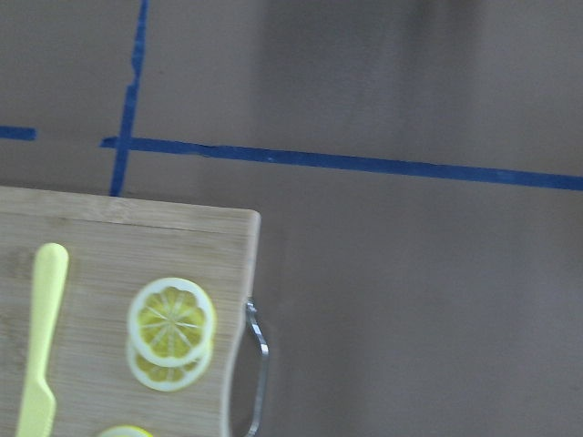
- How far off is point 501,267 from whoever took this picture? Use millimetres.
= 283
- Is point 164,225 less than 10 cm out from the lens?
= no
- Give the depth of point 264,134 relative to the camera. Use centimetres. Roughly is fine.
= 31
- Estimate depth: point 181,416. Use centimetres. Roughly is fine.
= 27
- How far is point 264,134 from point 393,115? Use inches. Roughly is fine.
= 4
